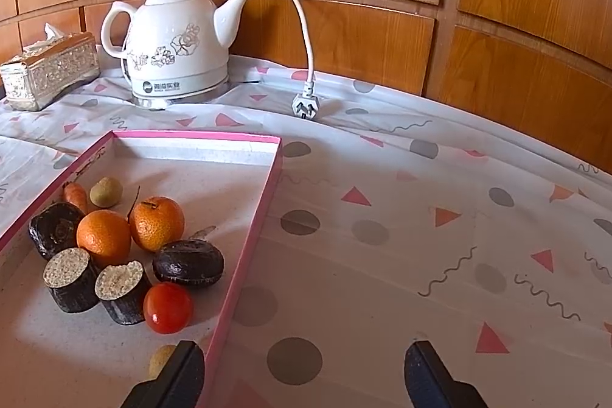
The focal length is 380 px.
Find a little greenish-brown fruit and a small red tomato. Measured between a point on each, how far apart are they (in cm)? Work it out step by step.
Little greenish-brown fruit: at (105, 191), depth ≈ 27.5 cm
Small red tomato: at (168, 307), depth ≈ 19.2 cm
Difference in the image plane ≈ 11.8 cm
Depth difference = 27.5 - 19.2 = 8.3 cm
Distance = √(difference in the image plane² + depth difference²) = √(11.8² + 8.3²) = 14.4 cm
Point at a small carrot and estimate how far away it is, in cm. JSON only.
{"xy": [76, 194], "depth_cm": 27.1}
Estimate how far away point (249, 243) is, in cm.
23.5
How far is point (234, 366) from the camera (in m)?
0.194
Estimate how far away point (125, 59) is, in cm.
51.0
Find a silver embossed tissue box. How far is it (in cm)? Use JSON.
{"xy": [49, 70], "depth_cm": 48.4}
